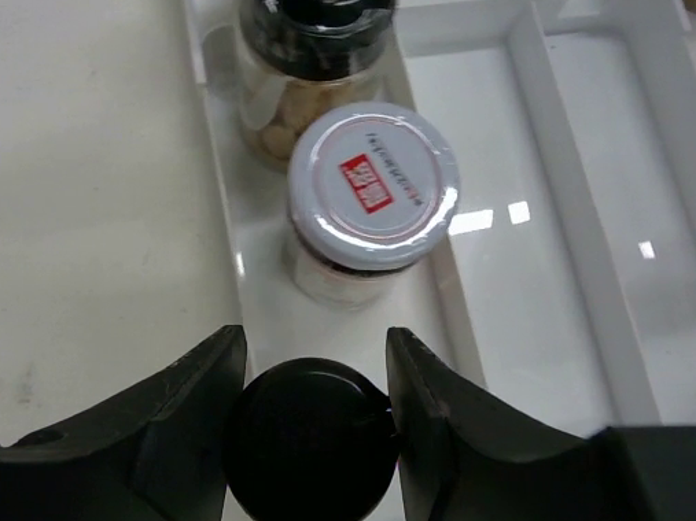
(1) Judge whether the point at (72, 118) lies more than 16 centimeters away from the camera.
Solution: Yes
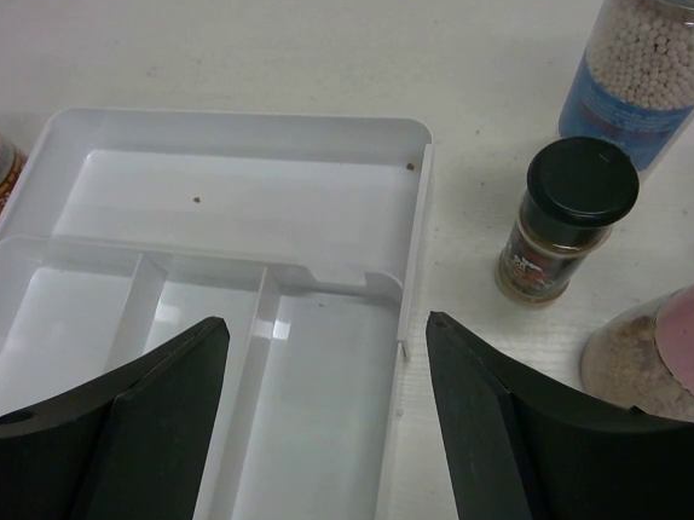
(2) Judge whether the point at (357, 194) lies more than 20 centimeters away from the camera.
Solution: Yes
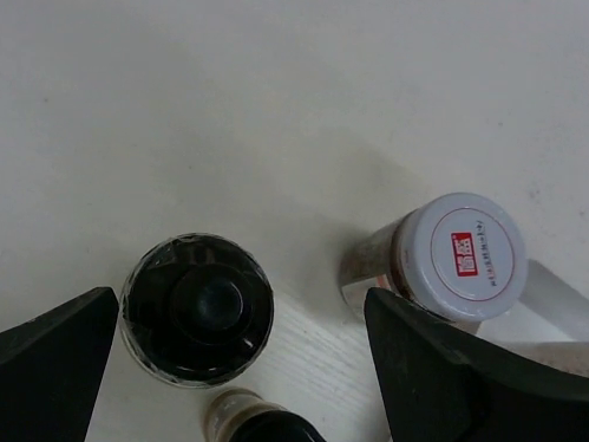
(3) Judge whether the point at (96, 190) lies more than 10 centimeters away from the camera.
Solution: Yes
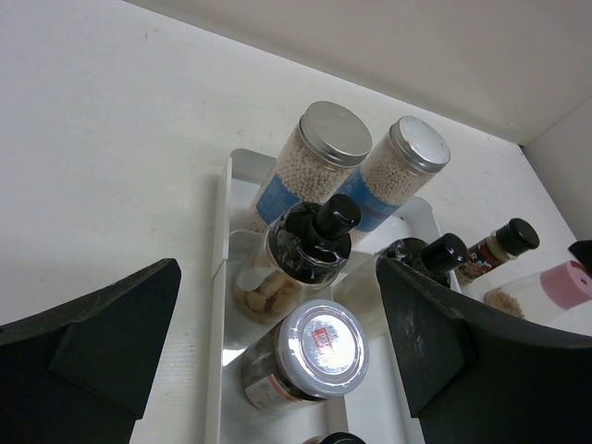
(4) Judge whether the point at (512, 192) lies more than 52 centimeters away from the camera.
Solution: Yes
